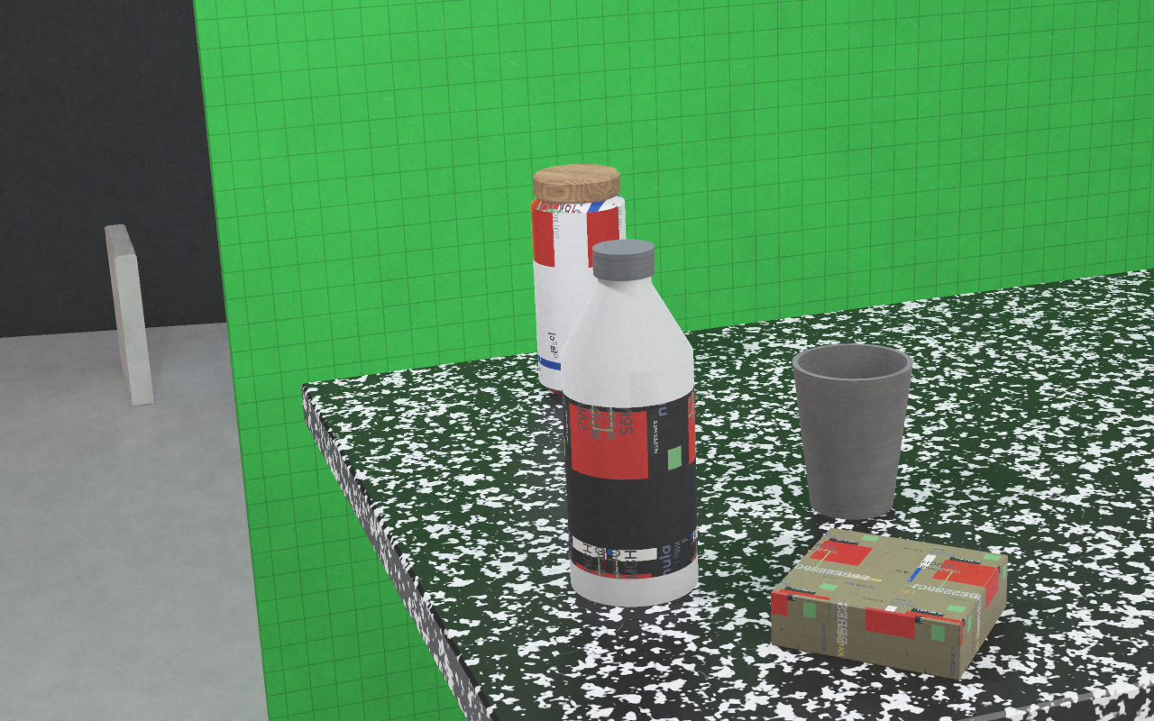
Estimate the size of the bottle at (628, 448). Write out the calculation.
Real span ~ 18.1 cm
Edges: (623, 240), (633, 606)
Apparent span = sqrt((633 - 623)**2 + (606 - 240)**2) = 366 px
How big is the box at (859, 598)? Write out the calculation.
Real span ~ 10.4 cm
Edges: (777, 585), (996, 620)
Apparent span = sqrt((996 - 777)**2 + (620 - 585)**2) = 222 px
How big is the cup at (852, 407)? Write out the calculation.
Real span ~ 10.0 cm
Edges: (852, 343), (852, 519)
Apparent span = 519 - 343 = 176 px
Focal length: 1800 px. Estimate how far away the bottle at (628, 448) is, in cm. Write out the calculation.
Distance from the camera = focal length * real span / apparent span = 1800 * 18.1 / 366 = 89.0 cm
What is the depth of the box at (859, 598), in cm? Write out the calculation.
Distance from the camera = focal length * real span / apparent span = 1800 * 10.4 / 222 = 84.3 cm
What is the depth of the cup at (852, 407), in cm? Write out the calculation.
Distance from the camera = focal length * real span / apparent span = 1800 * 10.0 / 176 = 102.3 cm
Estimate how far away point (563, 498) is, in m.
1.028
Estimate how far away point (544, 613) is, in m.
0.887
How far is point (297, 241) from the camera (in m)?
1.565
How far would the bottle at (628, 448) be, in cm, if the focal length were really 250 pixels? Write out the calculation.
Distance from the camera = focal length * real span / apparent span = 250 * 18.1 / 366 = 12.4 cm
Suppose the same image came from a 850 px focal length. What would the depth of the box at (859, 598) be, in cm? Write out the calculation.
Distance from the camera = focal length * real span / apparent span = 850 * 10.4 / 222 = 39.8 cm
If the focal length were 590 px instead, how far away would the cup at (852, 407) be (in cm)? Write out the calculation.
Distance from the camera = focal length * real span / apparent span = 590 * 10.0 / 176 = 33.5 cm
